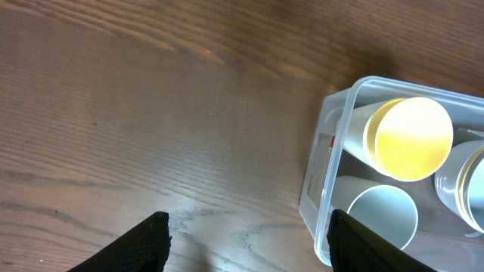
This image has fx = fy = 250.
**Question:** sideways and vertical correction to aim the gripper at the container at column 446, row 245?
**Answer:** 0.295 m right, then 0.227 m down

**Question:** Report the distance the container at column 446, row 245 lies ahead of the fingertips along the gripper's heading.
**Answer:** 0.178 m

